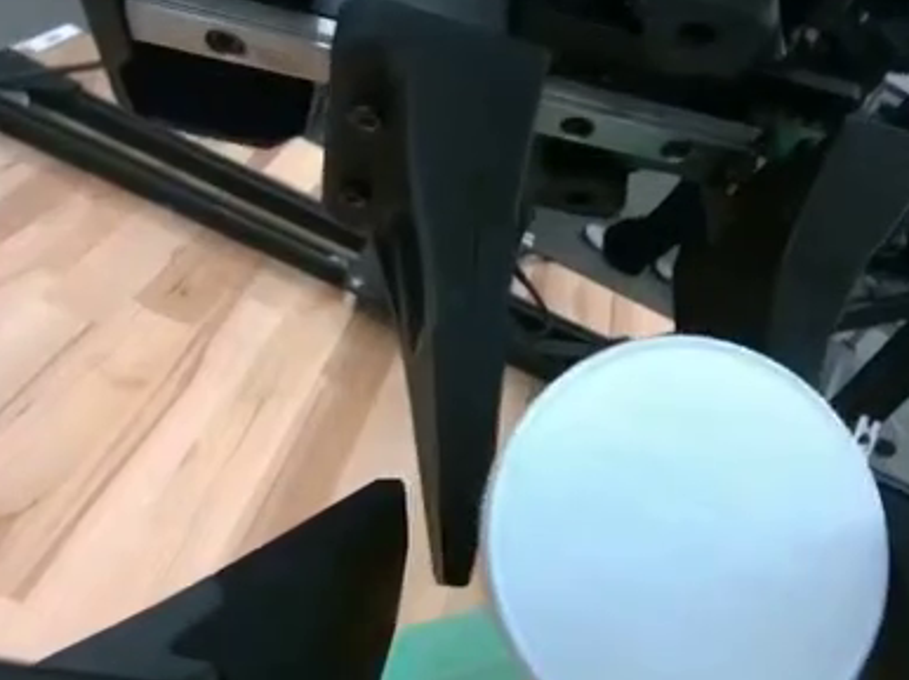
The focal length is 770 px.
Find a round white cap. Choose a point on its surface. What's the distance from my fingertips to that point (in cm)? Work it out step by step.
Where the fingertips would meet: at (603, 510), depth ≈ 11.0 cm
Round white cap: at (684, 525), depth ≈ 8.0 cm
Forward = object depth − fingertip depth = 8.0 − 11.0 = -3.0 cm
Right of the fingertips ≈ 0.6 cm
Down from the fingertips ≈ -0.3 cm
Total distance = √(forward² + right² + down²) = √((-3.0)² + 0.6² + (-0.3)²) = 3.1 cm
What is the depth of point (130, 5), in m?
0.12
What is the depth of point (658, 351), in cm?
8.3
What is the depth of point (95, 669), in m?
0.06
